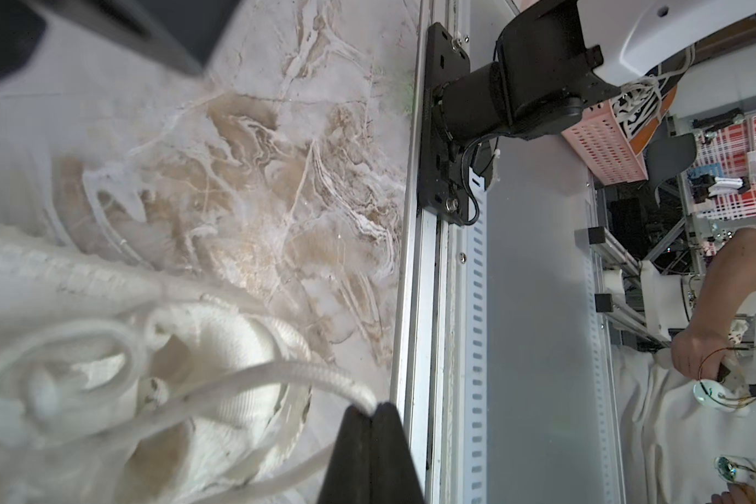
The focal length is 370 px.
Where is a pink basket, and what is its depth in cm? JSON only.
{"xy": [594, 135], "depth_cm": 64.1}
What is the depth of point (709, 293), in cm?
70.3
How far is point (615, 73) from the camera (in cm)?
24.9
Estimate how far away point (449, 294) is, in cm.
34.1
